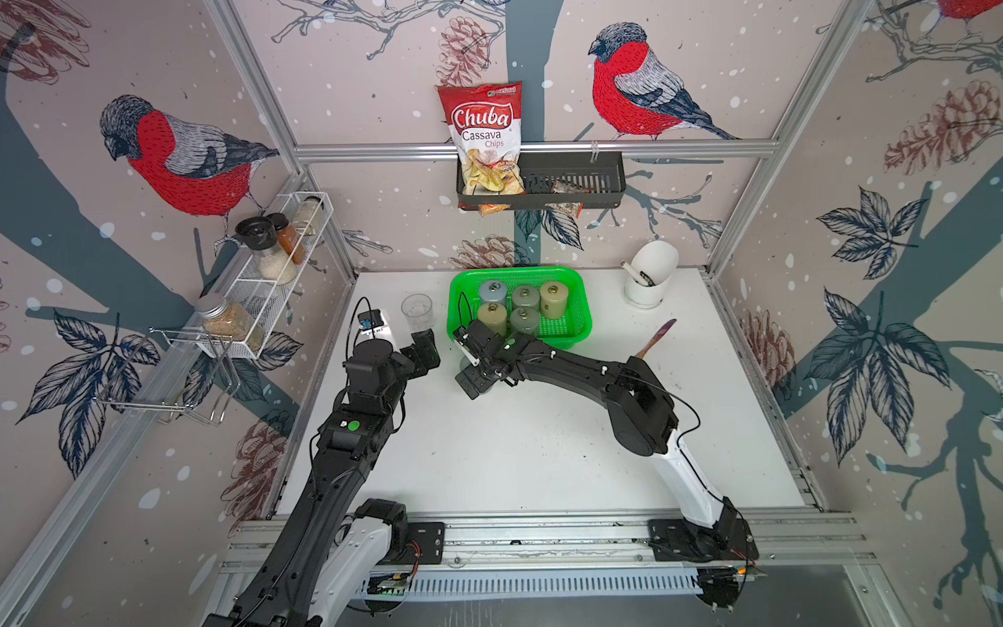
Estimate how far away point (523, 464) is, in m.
0.849
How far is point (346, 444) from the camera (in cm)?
51.6
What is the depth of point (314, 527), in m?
0.439
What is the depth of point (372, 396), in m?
0.549
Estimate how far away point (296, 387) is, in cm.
96.9
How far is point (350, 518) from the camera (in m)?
0.630
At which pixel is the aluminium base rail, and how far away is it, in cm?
(545, 541), 75.7 cm
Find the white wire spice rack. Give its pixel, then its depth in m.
(238, 321), 0.623 m
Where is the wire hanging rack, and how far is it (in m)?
(217, 336), 0.608 m
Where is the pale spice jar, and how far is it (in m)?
(305, 211), 0.875 m
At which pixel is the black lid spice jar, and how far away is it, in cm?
(259, 234), 68.9 cm
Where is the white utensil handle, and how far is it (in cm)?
(638, 277), 106.1 cm
